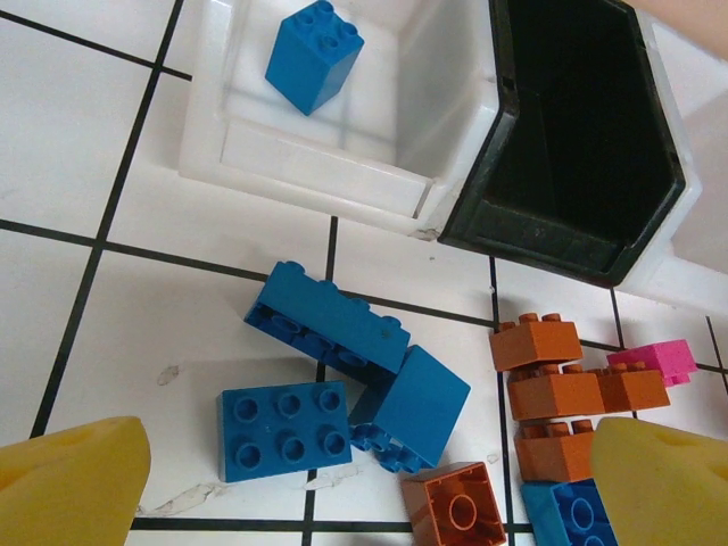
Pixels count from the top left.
In terms of the image's left and right, which way does the blue brick located at <284, 429> go to reach the orange-brown lego located at <451, 505>?
Answer:
right
To put the blue lego located at <316, 48> at the blue brick located at <284, 429>, which way in the frame must it move? Answer with up or down.
Answer:
down
To place the orange-brown lego located at <451, 505> at the blue lego located at <316, 48>, which direction across the image would it travel, left or right?
Answer:
left
